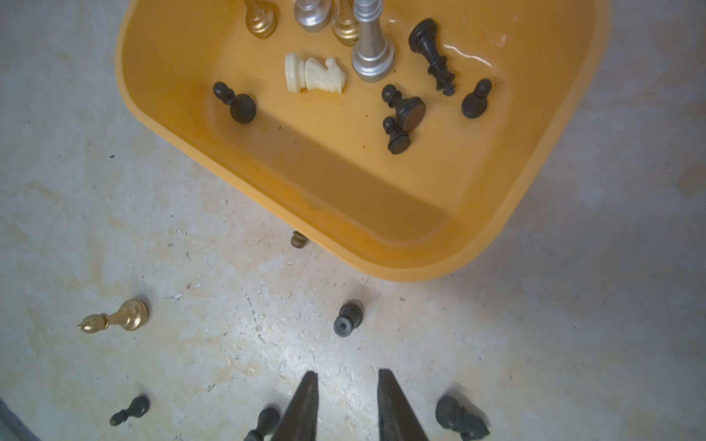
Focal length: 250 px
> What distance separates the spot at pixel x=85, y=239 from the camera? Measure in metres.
Close to 0.236 m.
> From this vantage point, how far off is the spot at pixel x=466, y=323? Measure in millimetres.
I'd say 165 mm.
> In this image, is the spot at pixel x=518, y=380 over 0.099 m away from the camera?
Yes.
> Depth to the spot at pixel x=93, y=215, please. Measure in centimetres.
The depth is 23.5 cm.
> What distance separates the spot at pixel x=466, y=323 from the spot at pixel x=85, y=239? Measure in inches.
Best guess: 13.5 in.
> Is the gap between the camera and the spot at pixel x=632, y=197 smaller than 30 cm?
Yes.
